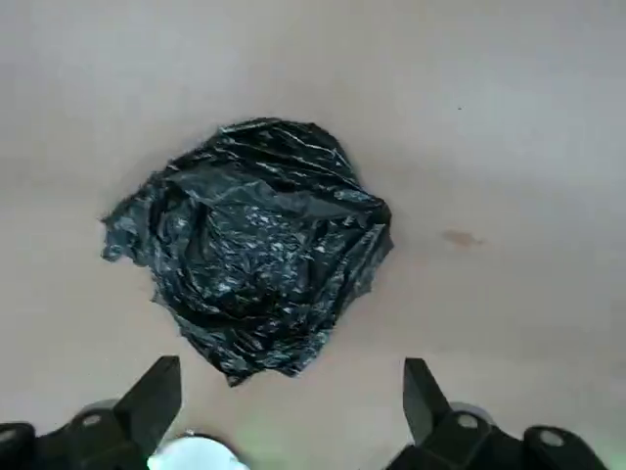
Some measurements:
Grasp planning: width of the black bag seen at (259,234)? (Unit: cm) 33.8 cm, roughly.
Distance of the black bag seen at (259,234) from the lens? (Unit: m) That's 0.562 m.
